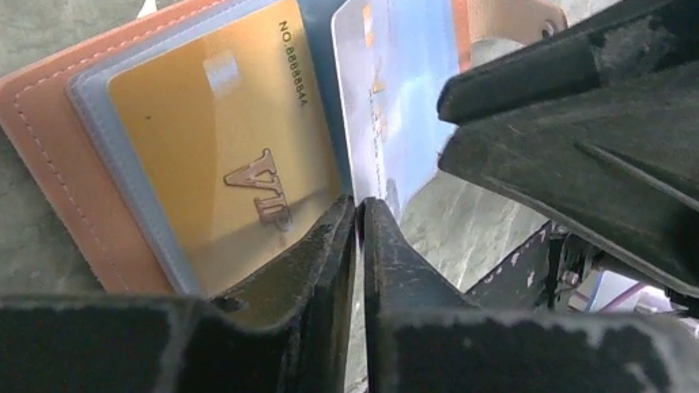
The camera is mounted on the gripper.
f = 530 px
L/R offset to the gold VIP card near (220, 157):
Left: 4.2 cm
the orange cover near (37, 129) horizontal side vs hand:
Left
